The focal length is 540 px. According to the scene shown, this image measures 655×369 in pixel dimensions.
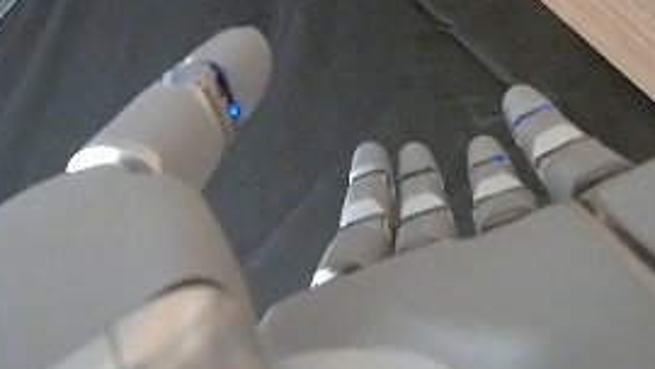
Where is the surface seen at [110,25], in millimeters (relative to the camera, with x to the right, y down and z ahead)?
(-306, -209, 753)

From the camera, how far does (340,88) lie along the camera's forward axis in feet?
1.776

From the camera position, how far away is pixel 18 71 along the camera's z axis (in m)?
0.832

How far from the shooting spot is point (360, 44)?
544 mm

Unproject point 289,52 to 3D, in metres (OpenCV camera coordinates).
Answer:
(-0.041, -0.136, 0.585)

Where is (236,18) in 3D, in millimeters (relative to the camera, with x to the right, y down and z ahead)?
(-110, -187, 640)

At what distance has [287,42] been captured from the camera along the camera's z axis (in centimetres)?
59.0

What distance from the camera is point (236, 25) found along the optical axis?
63.7 cm

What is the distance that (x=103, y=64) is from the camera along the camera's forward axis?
0.737 metres

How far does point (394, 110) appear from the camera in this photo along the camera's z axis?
507 mm

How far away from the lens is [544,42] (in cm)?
46.9

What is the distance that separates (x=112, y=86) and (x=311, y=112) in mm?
317

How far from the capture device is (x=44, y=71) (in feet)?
2.614

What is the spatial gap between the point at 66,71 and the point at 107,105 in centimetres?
12.0
